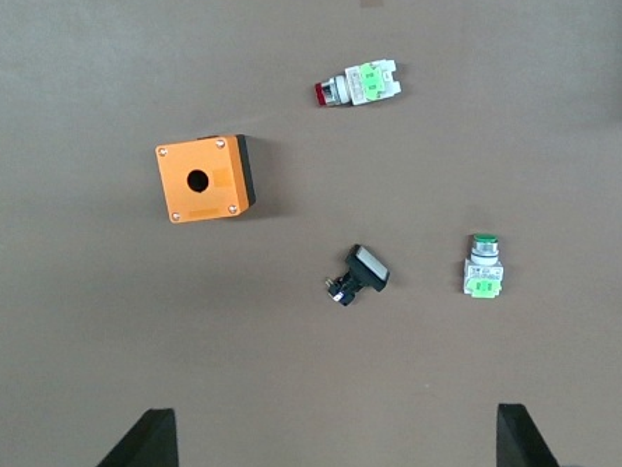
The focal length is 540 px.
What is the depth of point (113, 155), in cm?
58.4
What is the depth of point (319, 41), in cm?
55.3
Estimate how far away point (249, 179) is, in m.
0.577
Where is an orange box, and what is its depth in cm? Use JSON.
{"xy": [207, 176], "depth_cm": 52.4}
